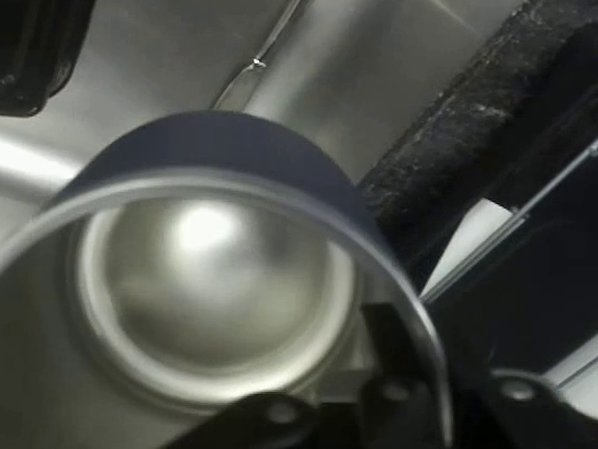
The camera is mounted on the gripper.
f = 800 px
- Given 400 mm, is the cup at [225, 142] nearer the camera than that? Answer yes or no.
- Yes
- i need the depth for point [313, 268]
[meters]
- Looks like 0.228 m.
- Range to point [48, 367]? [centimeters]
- 19.2 cm, roughly.
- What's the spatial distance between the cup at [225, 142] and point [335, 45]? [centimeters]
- Just about 43.1 cm.
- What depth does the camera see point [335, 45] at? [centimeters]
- Around 57.6 cm.
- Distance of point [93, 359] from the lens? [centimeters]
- I'd say 21.0 cm.
